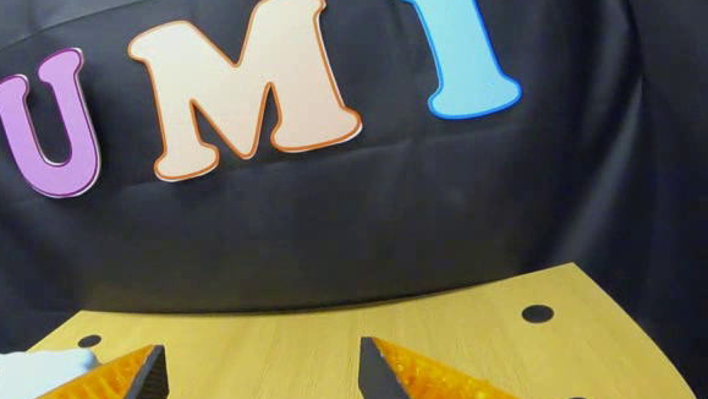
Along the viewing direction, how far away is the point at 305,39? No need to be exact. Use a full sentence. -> Seen from the camera, the point at 305,39 lies at a depth of 0.60 meters.
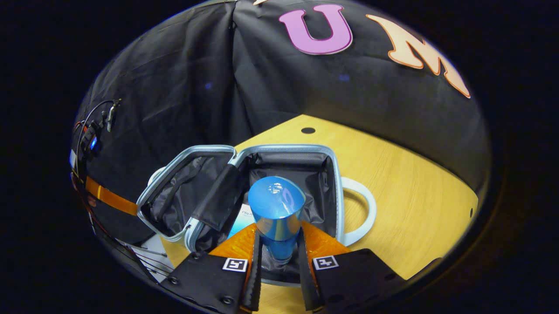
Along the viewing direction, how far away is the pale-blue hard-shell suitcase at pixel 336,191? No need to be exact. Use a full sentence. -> Seen from the camera, the pale-blue hard-shell suitcase at pixel 336,191 lies at a depth of 0.22 meters.
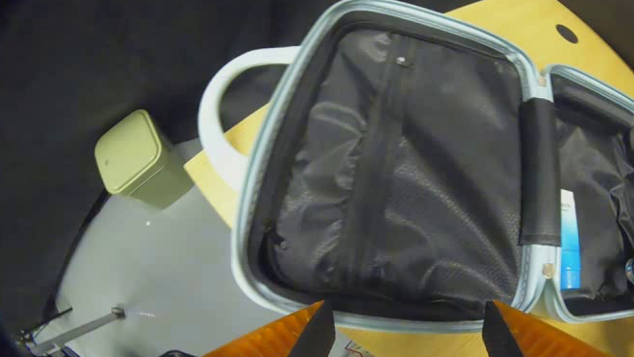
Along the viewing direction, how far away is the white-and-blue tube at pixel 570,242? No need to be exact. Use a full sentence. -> Seen from the camera, the white-and-blue tube at pixel 570,242 lies at a depth of 0.22 meters.
